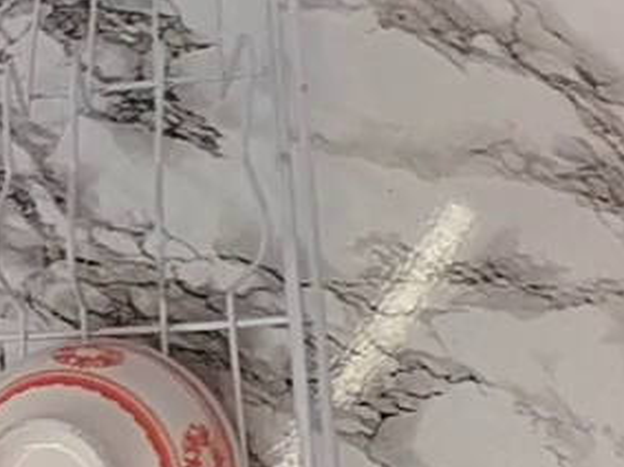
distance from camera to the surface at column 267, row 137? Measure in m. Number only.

0.343

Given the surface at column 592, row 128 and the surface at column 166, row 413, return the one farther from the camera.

surface at column 592, row 128

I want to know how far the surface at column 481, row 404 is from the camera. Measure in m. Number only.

0.310

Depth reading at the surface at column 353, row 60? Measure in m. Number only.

0.351

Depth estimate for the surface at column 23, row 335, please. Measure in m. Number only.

0.321

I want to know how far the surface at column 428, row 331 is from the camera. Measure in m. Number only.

0.319

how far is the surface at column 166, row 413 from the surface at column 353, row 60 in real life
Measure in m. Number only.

0.187

